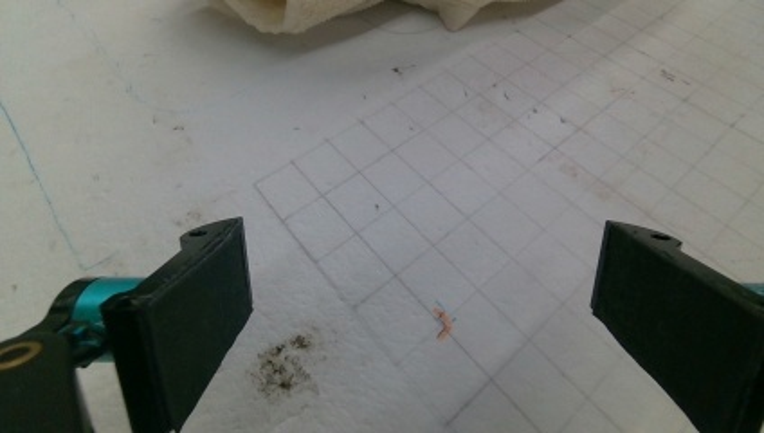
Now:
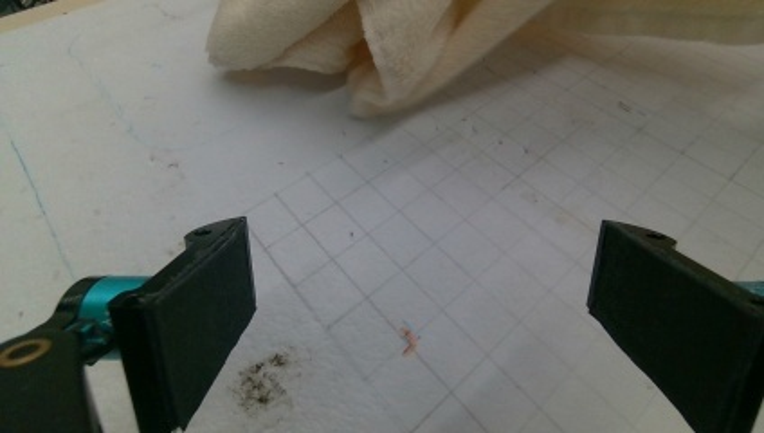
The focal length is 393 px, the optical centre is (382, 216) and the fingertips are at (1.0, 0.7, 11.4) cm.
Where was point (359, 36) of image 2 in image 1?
out of view
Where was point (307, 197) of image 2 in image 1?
[326, 165]
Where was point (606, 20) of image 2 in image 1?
out of view
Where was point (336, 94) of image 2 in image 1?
[355, 50]
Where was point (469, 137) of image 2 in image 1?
[501, 104]
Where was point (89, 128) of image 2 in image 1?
[83, 87]
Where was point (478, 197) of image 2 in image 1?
[513, 169]
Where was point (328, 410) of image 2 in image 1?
[357, 397]
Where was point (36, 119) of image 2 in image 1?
[25, 75]
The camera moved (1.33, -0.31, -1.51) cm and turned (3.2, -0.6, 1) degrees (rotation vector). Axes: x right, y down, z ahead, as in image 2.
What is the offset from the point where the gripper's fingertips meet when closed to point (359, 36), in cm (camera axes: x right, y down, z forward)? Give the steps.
In image 1: out of view, so can't triangulate
Estimated depth ~ 21.9 cm
Right of the camera = (x - centre x) * depth / focal length = (359 - 382) * 21.9 / 393 = -1.3 cm
Down from the camera = (y - centre y) * depth / focal length = (36 - 216) * 21.9 / 393 = -10.0 cm
From the fingertips = (right, down, depth) - fingertips = (-1.3, -10.0, 21.9) - (1.0, 0.7, 11.4) = (-2.3, -10.7, 10.5) cm
Would the fingertips close on that exact spot? no
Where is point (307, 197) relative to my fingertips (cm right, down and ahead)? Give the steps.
In image 1: (326, 165)
Lens distortion: small
Corrected for the turn = (326, 165) rotated by (-3.2, 0.6, -1) degrees = (330, 188)
Shift in x = 330 - 307 = 23 px
Pixels from centre = 330 - 382 = -52 px
Depth = (focal length * move right - pixels from centre * move ahead) / shift = (393 * 1.33 - (-52) * (-1.51)) / 23 = (522.69 - 78.52) / 23 = 444.17 / 23 = 19.3 cm
Right of the camera = (x - centre x) * depth / focal length = (307 - 382) * 19.3 / 393 = -3.7 cm
Down from the camera = (y - centre y) * depth / focal length = (197 - 216) * 19.3 / 393 = -0.9 cm
From the fingertips = (right, down, depth) - fingertips = (-3.7, -0.9, 19.3) - (1.0, 0.7, 11.4) = (-4.7, -1.6, 7.9) cm
Would the fingertips close on that exact spot? no
